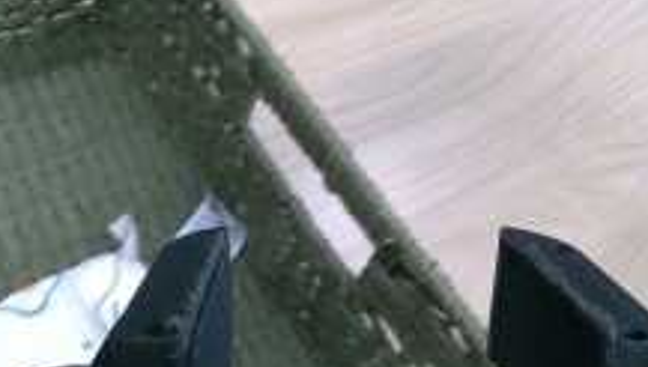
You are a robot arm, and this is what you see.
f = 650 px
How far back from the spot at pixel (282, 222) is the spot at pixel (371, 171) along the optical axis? 4.1 inches
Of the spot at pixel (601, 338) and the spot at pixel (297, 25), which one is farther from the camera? the spot at pixel (297, 25)
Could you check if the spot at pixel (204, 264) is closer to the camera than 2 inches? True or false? false
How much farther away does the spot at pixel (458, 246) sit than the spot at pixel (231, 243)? 1.9 inches
